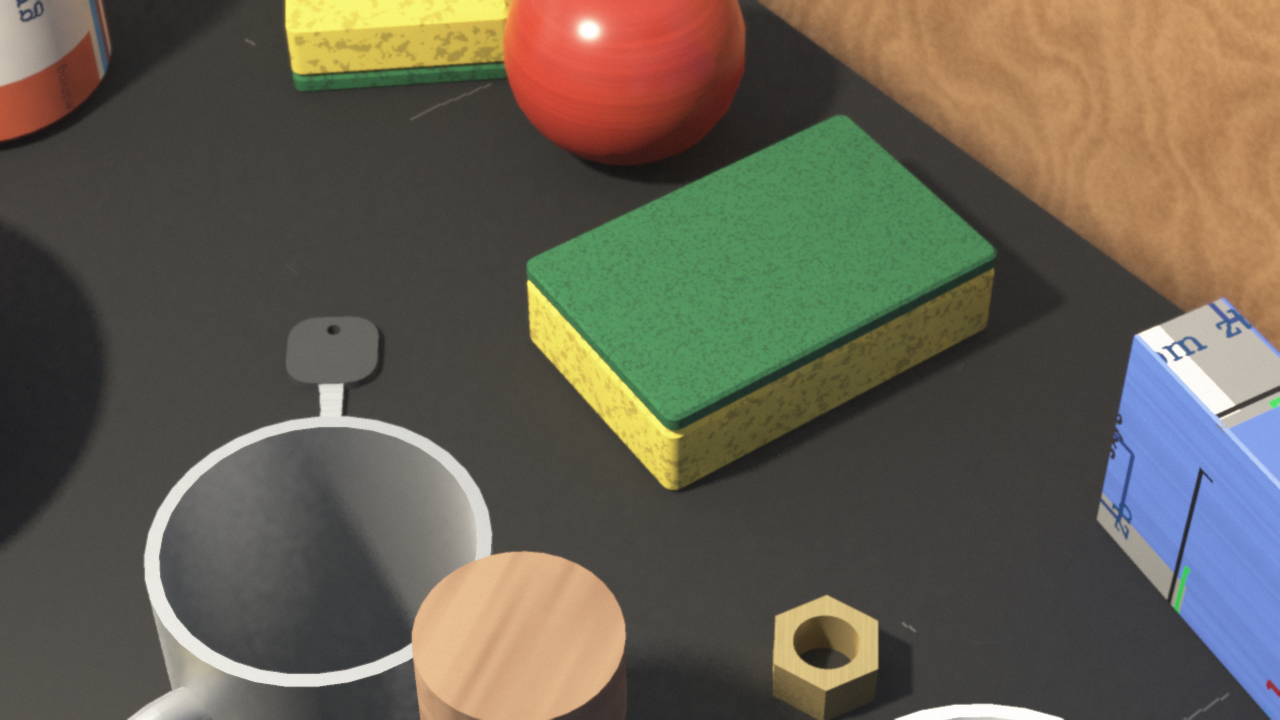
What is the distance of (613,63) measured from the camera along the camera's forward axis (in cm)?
70.6

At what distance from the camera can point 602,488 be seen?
0.665m

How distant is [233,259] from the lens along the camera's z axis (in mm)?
727

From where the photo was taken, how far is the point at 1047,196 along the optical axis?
1.184m

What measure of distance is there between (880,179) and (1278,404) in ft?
0.511

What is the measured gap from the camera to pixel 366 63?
771 millimetres

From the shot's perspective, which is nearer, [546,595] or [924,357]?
[546,595]

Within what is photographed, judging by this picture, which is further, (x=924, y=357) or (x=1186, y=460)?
(x=924, y=357)

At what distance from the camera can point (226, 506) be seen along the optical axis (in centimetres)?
53.3

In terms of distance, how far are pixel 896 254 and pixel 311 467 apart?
0.689 ft

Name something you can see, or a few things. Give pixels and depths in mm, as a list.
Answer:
- key (332, 358): 695 mm
- sponge (758, 298): 671 mm

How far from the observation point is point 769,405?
2.174 ft

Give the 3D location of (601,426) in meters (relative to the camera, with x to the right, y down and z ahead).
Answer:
(-0.011, 0.018, 0.681)

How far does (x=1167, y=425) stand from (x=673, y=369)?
0.131 m

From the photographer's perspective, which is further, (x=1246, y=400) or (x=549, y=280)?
(x=549, y=280)

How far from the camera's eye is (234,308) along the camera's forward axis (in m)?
0.713

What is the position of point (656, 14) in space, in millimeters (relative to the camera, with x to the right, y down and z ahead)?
(5, -99, 707)

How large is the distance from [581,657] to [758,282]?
34.1 cm
